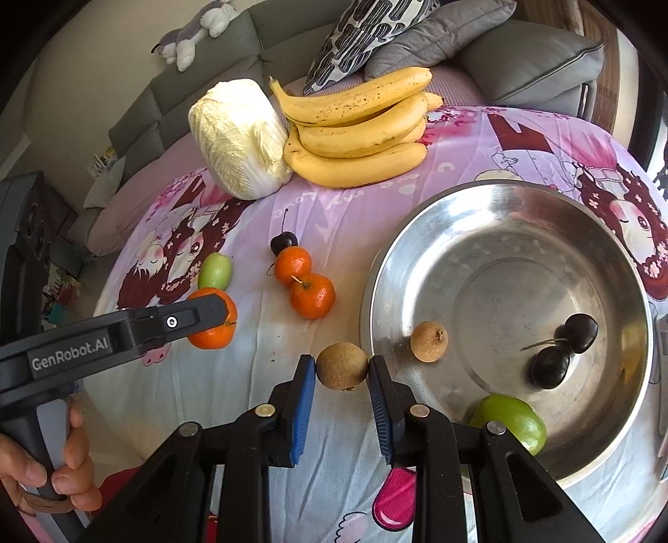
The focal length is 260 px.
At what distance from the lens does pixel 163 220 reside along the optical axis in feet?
1.37

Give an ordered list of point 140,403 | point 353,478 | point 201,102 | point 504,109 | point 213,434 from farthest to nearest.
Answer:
point 504,109
point 140,403
point 201,102
point 353,478
point 213,434

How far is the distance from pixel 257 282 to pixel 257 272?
0.01 m

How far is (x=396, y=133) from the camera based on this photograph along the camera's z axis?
0.751ft

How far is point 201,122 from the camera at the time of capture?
0.646 ft

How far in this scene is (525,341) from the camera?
0.15 metres

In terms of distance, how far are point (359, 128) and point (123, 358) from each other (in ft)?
0.91

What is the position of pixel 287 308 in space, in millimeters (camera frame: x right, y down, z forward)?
(-46, 13, 226)

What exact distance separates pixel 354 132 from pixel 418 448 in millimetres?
275

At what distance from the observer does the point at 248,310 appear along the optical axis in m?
0.24

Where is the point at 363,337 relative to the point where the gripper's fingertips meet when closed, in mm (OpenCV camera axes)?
(14, -10, 30)

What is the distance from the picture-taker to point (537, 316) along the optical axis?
14.9 centimetres

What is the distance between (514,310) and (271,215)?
27.2 centimetres

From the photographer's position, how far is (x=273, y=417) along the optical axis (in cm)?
7.6

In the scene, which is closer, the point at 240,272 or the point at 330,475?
the point at 330,475

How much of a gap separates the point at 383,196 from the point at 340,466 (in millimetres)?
246

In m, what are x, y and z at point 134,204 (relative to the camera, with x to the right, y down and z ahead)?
(-0.867, -0.384, 0.779)

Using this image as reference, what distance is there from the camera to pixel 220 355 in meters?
0.23

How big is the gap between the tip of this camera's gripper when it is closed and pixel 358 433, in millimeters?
64

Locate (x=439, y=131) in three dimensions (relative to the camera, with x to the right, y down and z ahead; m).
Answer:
(0.138, -0.223, 0.281)

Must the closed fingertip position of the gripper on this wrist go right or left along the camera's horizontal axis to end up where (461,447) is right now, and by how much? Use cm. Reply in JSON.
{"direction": "right", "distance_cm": 3.8}

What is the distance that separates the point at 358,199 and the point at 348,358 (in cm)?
19.6

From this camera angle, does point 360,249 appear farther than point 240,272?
No

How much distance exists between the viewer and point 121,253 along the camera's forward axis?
45.4 centimetres

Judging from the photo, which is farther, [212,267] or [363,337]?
[212,267]

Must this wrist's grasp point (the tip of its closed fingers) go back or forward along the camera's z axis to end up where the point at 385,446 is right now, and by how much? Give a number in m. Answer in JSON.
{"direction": "back", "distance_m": 0.055}

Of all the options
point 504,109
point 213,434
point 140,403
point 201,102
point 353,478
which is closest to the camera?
point 213,434
